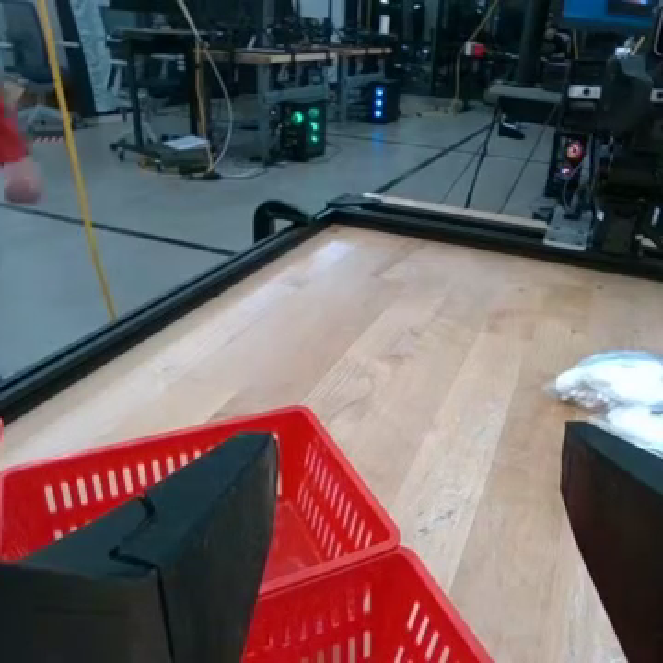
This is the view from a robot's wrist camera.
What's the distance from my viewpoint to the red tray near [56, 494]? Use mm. 282 mm
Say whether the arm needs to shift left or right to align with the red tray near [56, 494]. Left
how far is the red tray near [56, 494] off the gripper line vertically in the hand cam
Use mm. 111 mm down
